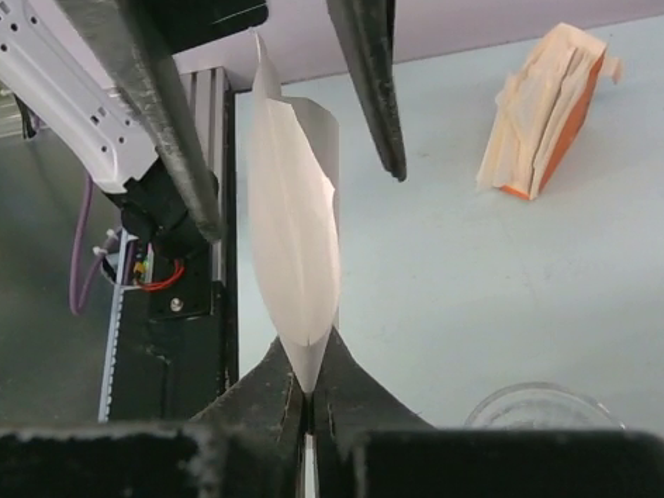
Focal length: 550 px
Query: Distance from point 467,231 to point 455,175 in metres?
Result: 0.081 m.
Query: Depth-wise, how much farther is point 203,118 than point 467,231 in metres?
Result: 0.155 m.
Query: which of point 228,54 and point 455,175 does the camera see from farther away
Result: Point 228,54.
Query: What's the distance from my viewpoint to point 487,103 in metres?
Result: 0.717 m.
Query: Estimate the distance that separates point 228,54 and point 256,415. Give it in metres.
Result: 0.805 m.
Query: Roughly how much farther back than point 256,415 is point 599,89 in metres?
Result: 0.623 m.
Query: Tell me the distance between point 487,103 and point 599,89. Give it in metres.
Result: 0.138 m.
